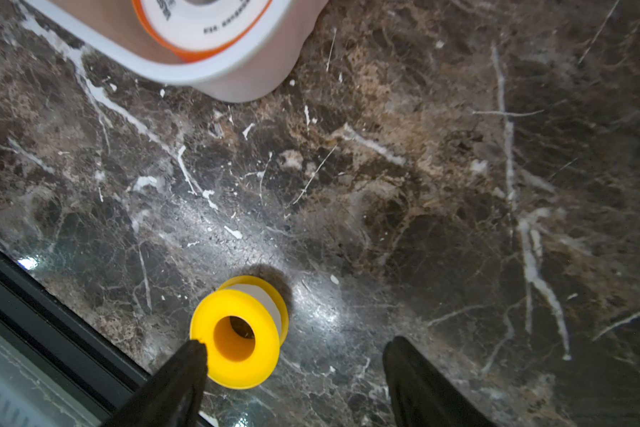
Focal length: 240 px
Input: Should an alarm that triggers when the orange-rimmed spool at pixel (190, 54) is left of the gripper in the camera view stay silent?
Output: no
Input: To approach the top spool at pixel (197, 27), should a gripper at the image's centre head right or left in the picture?
Output: left
